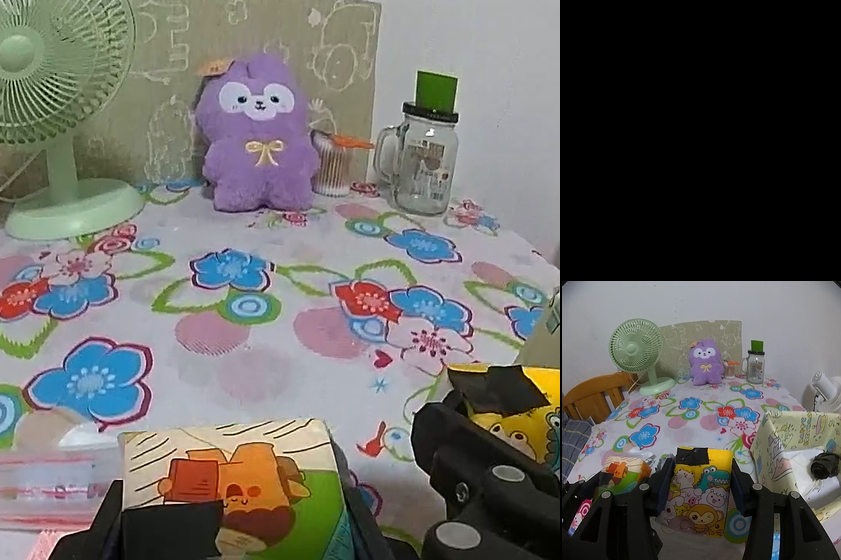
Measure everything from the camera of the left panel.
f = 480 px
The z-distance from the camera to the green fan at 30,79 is 14 inches.
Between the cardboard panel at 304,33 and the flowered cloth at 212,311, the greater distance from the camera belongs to the cardboard panel.
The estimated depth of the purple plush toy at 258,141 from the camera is 21 inches.
